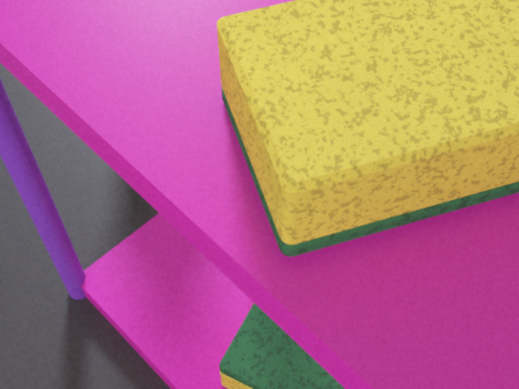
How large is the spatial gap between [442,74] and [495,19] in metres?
0.028

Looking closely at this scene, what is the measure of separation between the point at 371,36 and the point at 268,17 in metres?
0.031

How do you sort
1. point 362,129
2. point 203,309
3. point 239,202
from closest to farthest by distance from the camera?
point 362,129 → point 239,202 → point 203,309

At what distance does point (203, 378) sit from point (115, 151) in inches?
9.36

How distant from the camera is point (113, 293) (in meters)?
0.474

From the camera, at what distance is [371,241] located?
0.720 ft

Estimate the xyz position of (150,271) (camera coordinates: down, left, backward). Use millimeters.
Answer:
(49, 70, -483)

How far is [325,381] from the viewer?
412 millimetres

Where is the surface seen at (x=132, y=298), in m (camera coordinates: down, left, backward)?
(0.066, 0.080, -0.472)

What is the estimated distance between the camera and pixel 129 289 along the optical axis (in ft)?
1.561

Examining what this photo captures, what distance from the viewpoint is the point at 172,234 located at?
0.498m

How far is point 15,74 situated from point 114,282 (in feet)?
0.744

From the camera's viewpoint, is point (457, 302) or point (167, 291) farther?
point (167, 291)

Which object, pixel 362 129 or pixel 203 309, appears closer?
pixel 362 129

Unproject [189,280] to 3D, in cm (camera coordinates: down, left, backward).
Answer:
(5.5, 4.5, -47.9)

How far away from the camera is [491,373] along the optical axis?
0.646 ft

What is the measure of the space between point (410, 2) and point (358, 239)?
7.2 cm

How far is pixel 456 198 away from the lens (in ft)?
0.713

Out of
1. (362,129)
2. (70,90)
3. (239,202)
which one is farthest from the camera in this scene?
(70,90)

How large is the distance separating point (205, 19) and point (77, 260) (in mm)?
235

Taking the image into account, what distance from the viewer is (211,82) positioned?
25.4 centimetres

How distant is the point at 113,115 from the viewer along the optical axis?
247 millimetres

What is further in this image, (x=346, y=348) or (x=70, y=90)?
(x=70, y=90)
